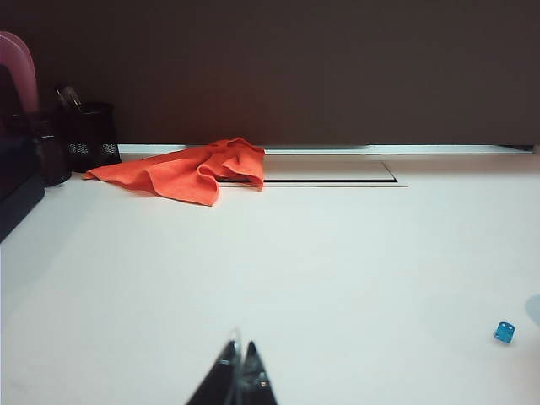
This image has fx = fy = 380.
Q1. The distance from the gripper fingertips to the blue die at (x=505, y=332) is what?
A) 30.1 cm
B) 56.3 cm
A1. A

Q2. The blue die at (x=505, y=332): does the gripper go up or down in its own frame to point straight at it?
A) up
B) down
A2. B

